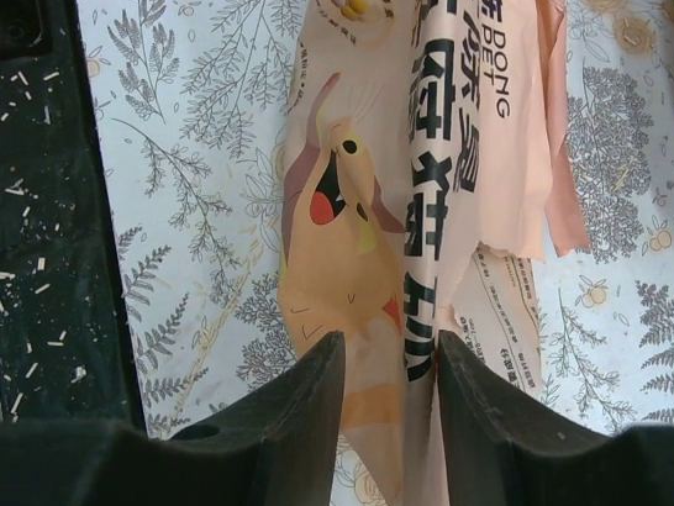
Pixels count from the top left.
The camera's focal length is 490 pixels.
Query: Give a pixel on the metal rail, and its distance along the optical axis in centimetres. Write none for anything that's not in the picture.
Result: none
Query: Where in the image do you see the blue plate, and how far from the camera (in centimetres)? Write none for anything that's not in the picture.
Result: none
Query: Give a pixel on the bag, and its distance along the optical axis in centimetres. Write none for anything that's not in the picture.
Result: (370, 225), 18 cm
